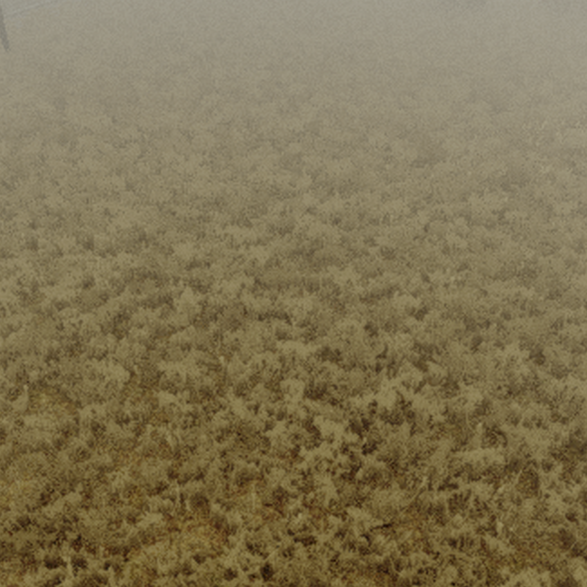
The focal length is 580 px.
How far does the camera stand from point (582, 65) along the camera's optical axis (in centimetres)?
2609

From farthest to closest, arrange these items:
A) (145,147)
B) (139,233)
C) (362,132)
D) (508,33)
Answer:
(508,33) → (362,132) → (145,147) → (139,233)

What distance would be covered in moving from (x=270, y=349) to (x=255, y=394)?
4.41 ft

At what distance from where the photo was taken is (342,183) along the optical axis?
14.8 metres

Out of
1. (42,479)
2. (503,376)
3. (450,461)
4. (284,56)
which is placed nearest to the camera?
(42,479)

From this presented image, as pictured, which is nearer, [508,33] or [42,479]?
[42,479]

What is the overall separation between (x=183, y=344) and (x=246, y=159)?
7.84 meters

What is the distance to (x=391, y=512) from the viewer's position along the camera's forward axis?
6.99 m

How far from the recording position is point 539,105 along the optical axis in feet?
70.9

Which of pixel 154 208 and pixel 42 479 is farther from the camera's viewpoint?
pixel 154 208

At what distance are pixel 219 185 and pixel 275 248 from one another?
345cm

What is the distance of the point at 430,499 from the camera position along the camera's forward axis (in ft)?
22.9

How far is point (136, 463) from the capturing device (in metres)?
7.47

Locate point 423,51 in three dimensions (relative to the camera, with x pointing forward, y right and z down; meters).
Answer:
(26.45, 5.29, -9.91)

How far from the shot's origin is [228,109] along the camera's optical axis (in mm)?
18873

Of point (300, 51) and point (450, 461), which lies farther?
point (300, 51)

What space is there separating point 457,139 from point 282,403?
11.6m

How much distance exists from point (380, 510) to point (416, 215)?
7.89m

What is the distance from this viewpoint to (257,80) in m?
22.3

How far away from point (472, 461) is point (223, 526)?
130 inches

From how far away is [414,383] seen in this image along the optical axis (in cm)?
897

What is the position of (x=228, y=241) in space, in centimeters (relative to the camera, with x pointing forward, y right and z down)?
(1216, -139, -102)

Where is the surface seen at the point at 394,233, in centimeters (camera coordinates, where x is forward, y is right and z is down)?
(1281, 209, -118)
